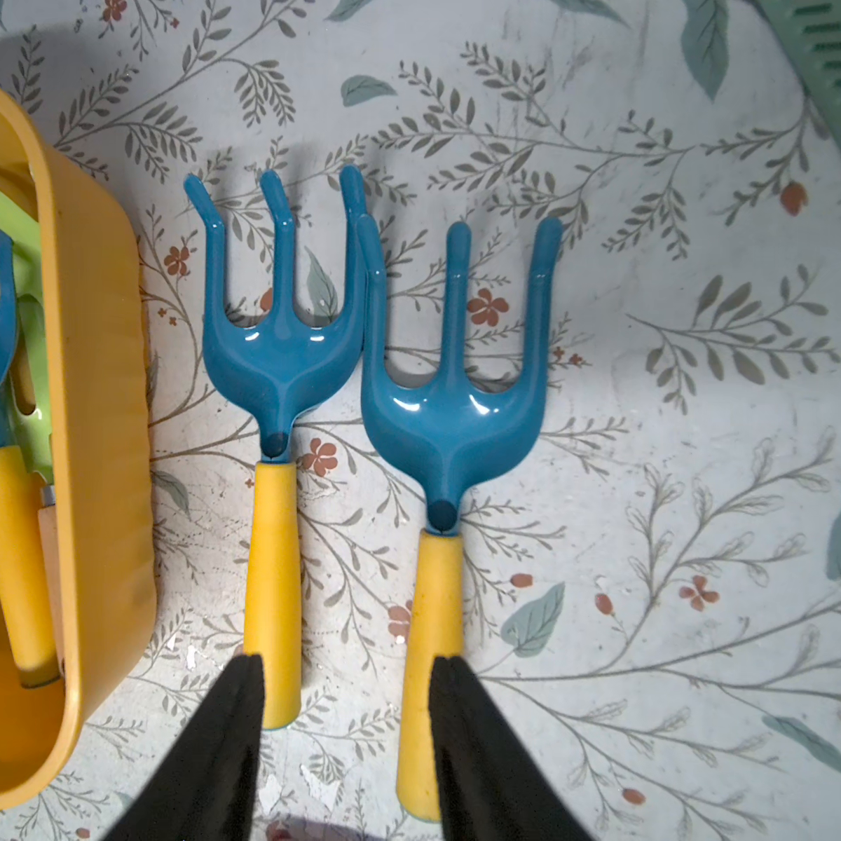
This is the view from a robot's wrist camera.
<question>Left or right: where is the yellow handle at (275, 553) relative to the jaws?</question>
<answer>Left.</answer>
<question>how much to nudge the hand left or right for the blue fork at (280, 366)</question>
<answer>3.3 cm to the left.</answer>
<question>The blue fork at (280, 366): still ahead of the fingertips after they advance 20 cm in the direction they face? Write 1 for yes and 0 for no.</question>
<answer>0</answer>
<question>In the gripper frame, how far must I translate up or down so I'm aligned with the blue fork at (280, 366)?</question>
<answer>1.4 cm up.</answer>
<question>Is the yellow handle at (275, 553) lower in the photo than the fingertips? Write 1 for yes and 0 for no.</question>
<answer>0.</answer>
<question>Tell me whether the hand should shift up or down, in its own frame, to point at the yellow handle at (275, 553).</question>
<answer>Down.</answer>
